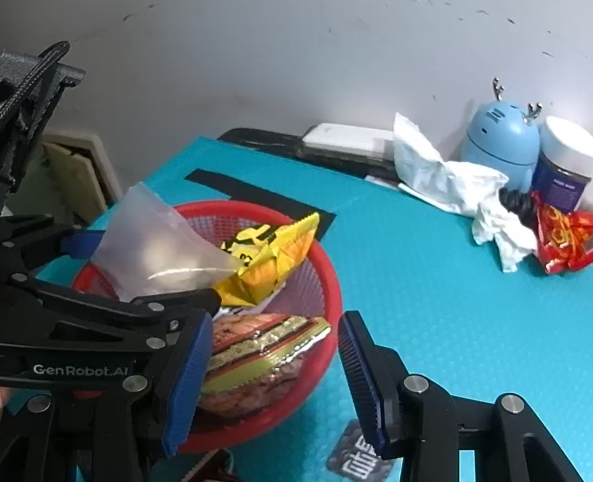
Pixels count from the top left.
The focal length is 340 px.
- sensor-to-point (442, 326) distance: 230 millimetres
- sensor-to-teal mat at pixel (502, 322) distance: 224 millimetres
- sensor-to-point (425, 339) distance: 224 millimetres
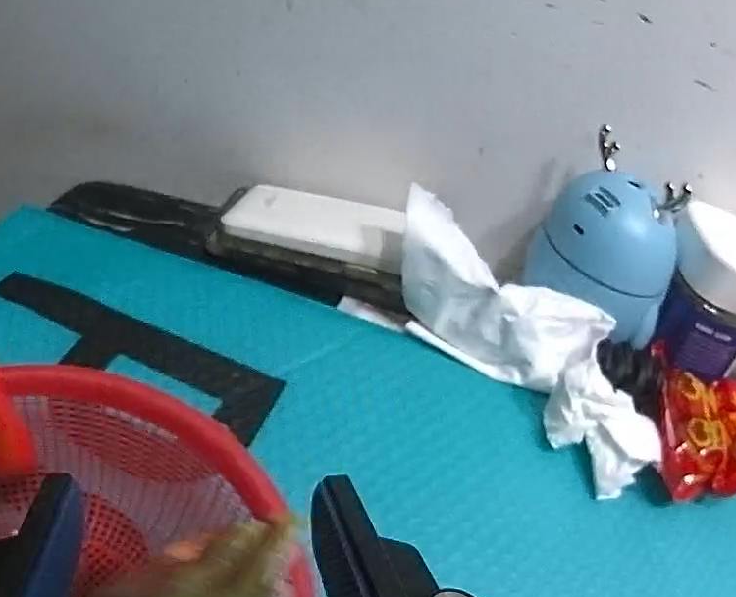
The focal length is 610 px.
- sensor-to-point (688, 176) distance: 331 millimetres
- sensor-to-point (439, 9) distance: 315 millimetres
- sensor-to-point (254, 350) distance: 301 millimetres
